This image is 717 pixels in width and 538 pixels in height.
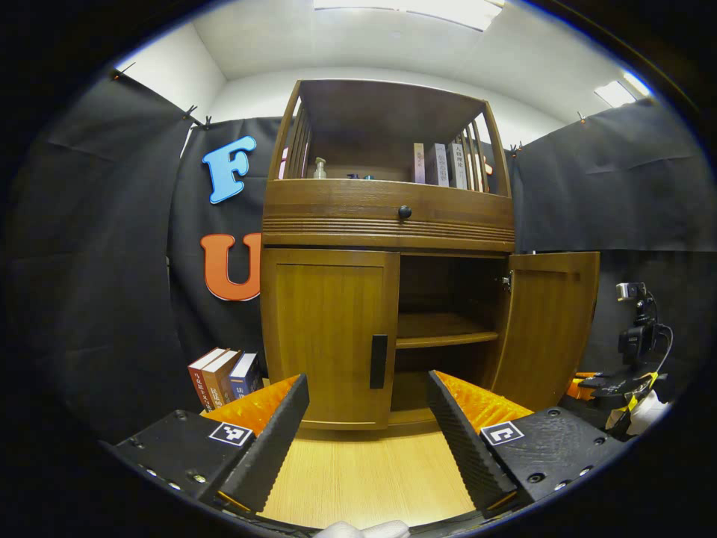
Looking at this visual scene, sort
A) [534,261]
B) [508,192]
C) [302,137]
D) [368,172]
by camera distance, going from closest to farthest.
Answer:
[534,261] → [508,192] → [302,137] → [368,172]

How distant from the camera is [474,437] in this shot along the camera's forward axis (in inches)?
2.58

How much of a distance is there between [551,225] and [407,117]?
36.54 inches

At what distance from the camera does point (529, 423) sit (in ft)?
0.194

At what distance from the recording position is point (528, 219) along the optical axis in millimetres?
942

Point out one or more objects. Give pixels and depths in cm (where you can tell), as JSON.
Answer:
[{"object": "round knob", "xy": [405, 212], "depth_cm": 43.8}, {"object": "small bottle", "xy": [320, 167], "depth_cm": 73.3}, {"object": "pale wooden floor", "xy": [369, 478]}, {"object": "inner shelf", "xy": [444, 332], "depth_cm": 53.4}]

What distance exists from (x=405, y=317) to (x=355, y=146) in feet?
2.356

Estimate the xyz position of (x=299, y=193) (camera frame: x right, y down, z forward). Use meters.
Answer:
(-0.119, -0.168, 0.441)

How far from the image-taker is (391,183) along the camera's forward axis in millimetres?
453

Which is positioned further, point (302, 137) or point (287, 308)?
point (302, 137)

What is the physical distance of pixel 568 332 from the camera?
0.880 ft

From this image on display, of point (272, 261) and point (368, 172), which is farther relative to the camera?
point (368, 172)

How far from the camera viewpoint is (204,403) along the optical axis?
429 mm

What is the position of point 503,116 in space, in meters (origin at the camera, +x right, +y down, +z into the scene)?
(0.917, -1.132, 1.029)

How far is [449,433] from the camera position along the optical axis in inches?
3.55

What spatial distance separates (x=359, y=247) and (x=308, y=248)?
0.324 ft

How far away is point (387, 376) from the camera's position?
469mm

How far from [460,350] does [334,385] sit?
1.455ft
